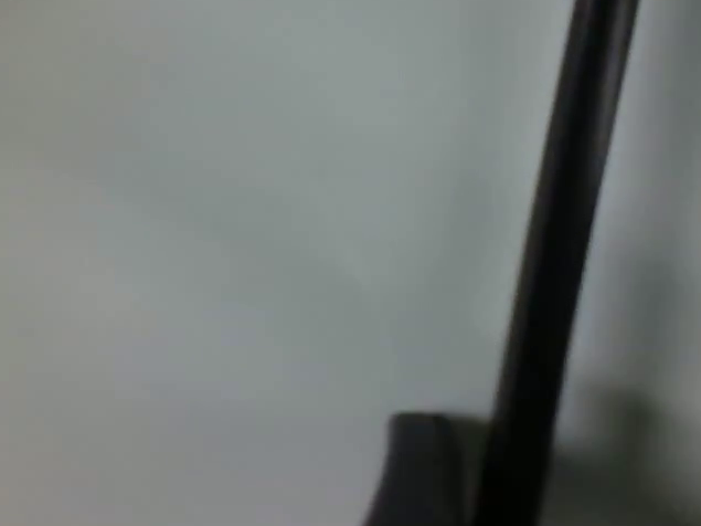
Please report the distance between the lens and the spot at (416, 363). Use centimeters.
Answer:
Estimated at 11.8 centimeters.
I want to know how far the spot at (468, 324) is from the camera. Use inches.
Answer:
The depth is 4.6 inches.
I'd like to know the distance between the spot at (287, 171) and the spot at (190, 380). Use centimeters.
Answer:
Approximately 2.9 centimeters.
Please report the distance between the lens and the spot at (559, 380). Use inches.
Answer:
Approximately 4.6 inches.
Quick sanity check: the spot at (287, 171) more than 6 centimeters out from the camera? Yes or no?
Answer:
yes
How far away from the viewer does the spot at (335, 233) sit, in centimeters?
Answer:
It's 11.2 centimeters away.
